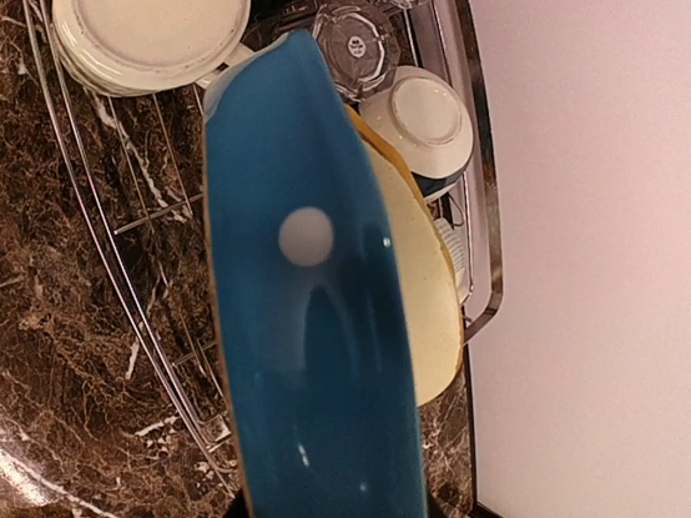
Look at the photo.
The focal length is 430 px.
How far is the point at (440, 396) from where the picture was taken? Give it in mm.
584
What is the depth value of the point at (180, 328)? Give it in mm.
318
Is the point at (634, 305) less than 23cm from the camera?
No.
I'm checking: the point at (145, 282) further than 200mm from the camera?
Yes.
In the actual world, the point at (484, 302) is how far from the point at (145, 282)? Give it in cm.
30.2
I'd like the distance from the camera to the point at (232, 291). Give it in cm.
6.0
